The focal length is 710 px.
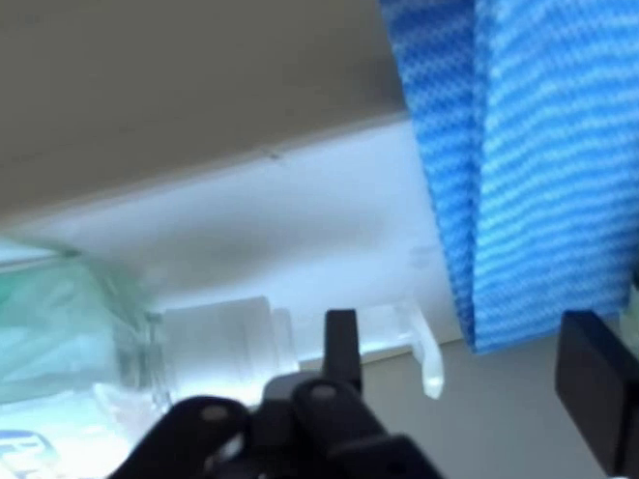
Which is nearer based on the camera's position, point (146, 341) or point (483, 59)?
point (483, 59)

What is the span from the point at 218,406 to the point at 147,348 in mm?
69

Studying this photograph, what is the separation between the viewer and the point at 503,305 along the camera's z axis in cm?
19.4

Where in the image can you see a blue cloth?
[552,162]

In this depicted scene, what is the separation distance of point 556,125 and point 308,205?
0.058 metres

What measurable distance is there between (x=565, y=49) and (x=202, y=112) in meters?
0.079

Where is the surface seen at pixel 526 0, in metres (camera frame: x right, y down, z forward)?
(0.036, -0.041, 0.124)

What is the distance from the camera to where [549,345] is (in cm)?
21.7

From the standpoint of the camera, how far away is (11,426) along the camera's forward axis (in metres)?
0.164

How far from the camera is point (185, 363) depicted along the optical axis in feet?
0.585

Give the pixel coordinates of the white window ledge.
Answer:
[330,201]

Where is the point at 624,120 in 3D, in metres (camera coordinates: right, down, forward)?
(0.064, -0.025, 0.150)

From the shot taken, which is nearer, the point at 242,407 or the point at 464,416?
the point at 242,407

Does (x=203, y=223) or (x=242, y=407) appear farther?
(x=203, y=223)

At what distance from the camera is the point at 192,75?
0.177 m

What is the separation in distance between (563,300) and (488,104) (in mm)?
80

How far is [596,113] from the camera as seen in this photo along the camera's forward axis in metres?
0.148

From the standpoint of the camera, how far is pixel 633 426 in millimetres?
127

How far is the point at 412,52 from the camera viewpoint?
0.455ft
